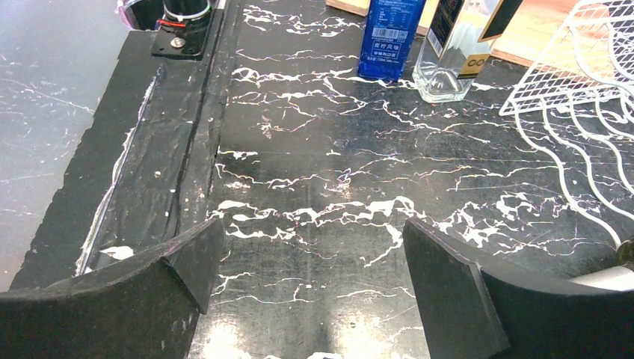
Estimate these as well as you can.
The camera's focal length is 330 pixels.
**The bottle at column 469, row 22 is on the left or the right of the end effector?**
right

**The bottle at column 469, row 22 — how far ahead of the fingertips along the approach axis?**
around 10 in

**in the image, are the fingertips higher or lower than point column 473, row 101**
lower

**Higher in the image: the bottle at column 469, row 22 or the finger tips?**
the bottle at column 469, row 22

